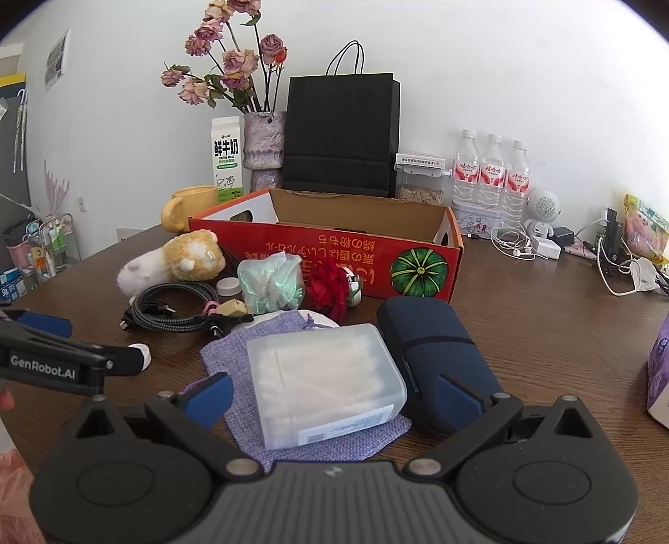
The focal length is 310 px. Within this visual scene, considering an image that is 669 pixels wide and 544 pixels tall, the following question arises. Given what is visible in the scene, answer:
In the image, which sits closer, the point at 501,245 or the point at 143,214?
the point at 501,245

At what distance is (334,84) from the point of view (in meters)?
0.559

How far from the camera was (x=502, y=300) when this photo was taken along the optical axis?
347mm

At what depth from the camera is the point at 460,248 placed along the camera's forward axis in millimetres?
285

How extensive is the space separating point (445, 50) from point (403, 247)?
609 millimetres

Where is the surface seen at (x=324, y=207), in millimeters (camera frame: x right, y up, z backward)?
(-20, 166, -530)

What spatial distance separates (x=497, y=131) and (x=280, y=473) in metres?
0.771

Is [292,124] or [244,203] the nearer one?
[244,203]

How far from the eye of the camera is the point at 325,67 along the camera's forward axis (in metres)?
0.625

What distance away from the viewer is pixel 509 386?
217 millimetres

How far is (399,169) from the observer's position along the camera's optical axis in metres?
0.588

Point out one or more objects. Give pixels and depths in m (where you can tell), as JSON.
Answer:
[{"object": "clear plastic case", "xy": [326, 381]}, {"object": "purple pouch", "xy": [234, 347], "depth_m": 0.229}]

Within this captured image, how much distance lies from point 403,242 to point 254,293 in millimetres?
149

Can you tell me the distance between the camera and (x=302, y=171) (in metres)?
0.672

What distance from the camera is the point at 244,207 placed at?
468mm

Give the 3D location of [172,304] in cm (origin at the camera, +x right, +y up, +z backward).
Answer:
(-17.8, -0.2, -30.8)

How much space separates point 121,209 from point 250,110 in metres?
0.857

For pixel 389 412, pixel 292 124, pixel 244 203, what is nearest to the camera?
pixel 389 412
